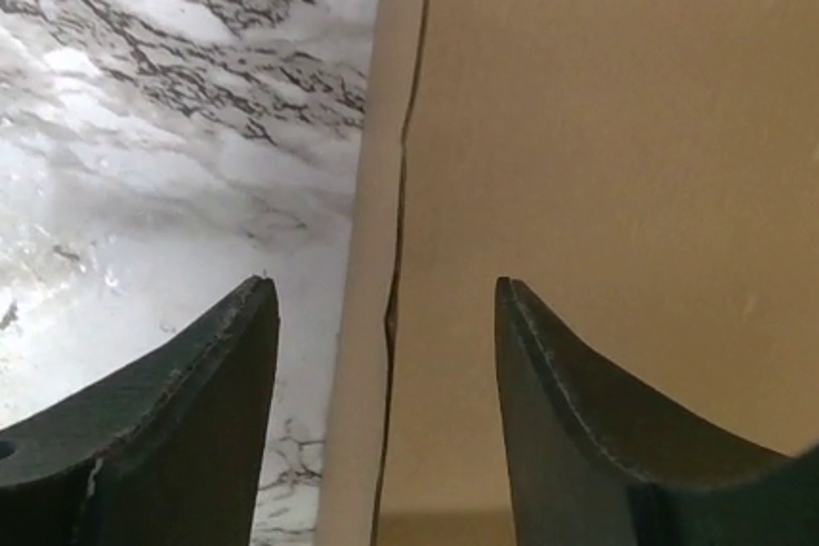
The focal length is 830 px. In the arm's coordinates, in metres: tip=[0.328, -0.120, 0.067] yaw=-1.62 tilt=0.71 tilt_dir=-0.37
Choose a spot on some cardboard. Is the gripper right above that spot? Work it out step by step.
Cardboard: at (800, 52)
Where the gripper would land: (332, 226)
Error right in the picture: about 0.123 m
Error up in the picture: about 0.041 m
Picture right, in the arm's axes = (cos(yaw), sin(yaw)) = (cos(-1.62), sin(-1.62)) = (-0.049, -0.999)
Picture up, in the arm's axes = (-sin(yaw), cos(yaw)) = (0.999, -0.049)
Move = error right * picture right + error up * picture up = 0.123 * (-0.049, -0.999) + 0.041 * (0.999, -0.049) = (0.035, -0.125) m
Goal = tip + move = (0.328, -0.120) + (0.035, -0.125) = (0.363, -0.245) m
Distance to move = sqrt(0.035^2 + (-0.125)^2) = 0.130 m
Lined up (within 0.02 m)? 0.130 >= 0.02, so no
